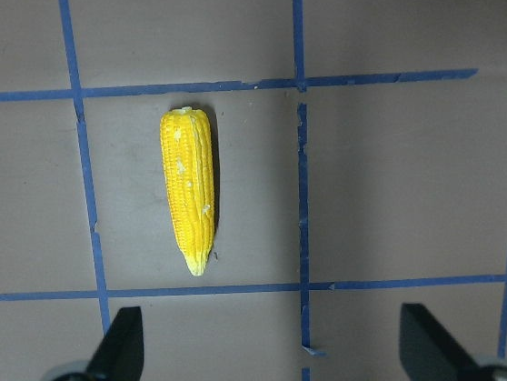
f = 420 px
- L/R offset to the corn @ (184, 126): left by 6.3 centimetres
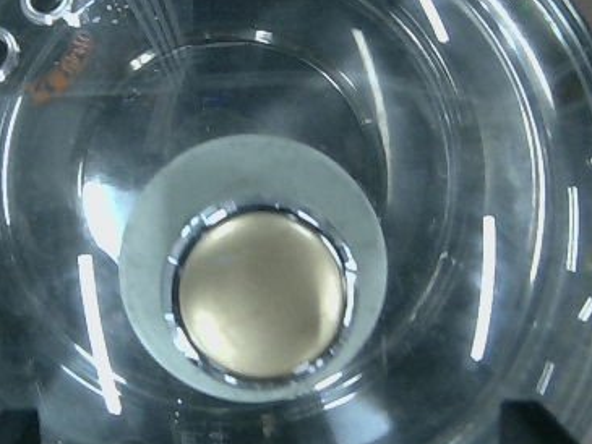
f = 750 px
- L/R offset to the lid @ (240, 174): left by 0.4 centimetres
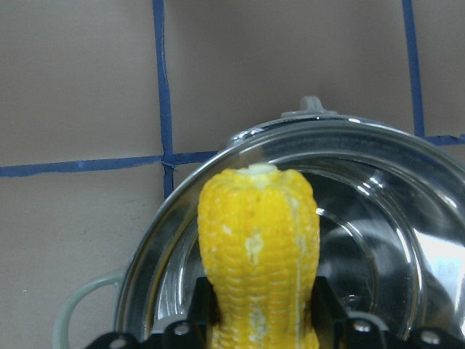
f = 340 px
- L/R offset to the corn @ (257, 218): left by 0.3 centimetres
